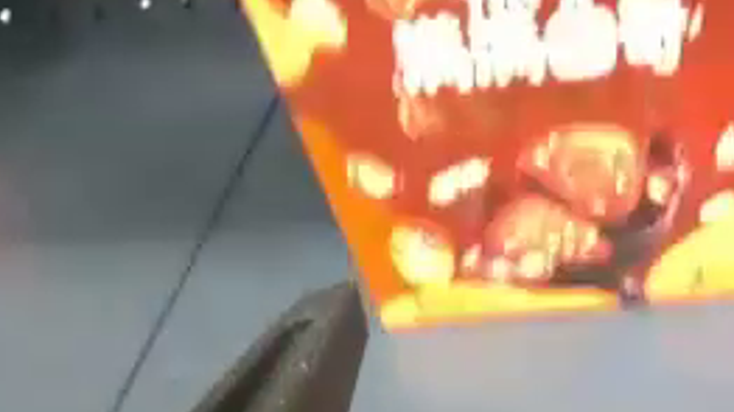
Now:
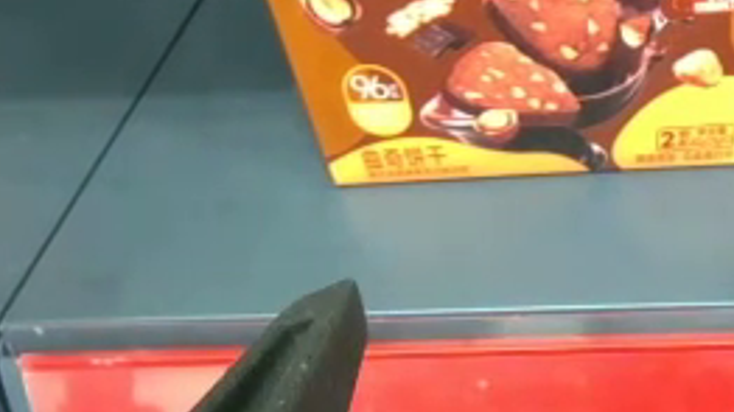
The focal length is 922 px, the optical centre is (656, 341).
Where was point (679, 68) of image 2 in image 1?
[705, 210]
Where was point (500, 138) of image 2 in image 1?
[538, 279]
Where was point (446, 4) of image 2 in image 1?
[484, 166]
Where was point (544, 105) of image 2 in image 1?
[578, 253]
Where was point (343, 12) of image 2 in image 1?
[386, 178]
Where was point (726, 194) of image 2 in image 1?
out of view
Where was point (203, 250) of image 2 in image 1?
hidden
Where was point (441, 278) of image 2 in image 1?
out of view
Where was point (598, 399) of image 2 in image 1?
out of view
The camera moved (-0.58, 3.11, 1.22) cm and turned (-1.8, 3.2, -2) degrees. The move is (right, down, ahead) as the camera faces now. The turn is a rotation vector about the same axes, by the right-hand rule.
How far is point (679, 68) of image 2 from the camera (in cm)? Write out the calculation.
In image 1: (705, 210)
Lens distortion: small
With the camera's turn undone = (705, 210) rotated by (1.8, -3.2, 2) degrees = (659, 181)
Shift in y = 181 − 68 = 113 px
Pixels from centre = 181 − 341 = -160 px
Depth = (focal length × move down − pixels from centre × move ahead) ÷ shift = (922 × 3.11 − (-160) × 1.22) ÷ 113 = (2867.42 − (-195.2)) ÷ 113 = 3062.62 ÷ 113 = 27.1 cm
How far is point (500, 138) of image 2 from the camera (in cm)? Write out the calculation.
In image 1: (538, 279)
Lens distortion: small
With the camera's turn undone = (538, 279) rotated by (1.8, -3.2, 2) degrees = (488, 244)
Shift in y = 244 − 138 = 106 px
Pixels from centre = 244 − 341 = -97 px
Depth = (focal length × move down − pixels from centre × move ahead) ÷ shift = (922 × 3.11 − (-97) × 1.22) ÷ 106 = (2867.42 − (-118.34)) ÷ 106 = 2985.76 ÷ 106 = 28.2 cm
